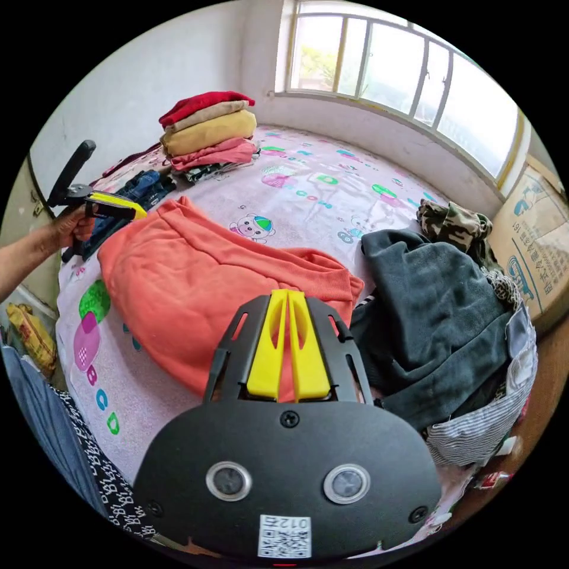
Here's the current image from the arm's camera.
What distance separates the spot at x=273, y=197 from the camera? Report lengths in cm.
56.6
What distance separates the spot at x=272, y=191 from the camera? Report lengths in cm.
58.8
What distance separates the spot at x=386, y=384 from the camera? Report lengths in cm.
27.2
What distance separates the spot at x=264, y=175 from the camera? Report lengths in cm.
66.6
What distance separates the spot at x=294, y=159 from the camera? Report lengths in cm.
82.0
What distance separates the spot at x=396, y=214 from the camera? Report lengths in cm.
62.3
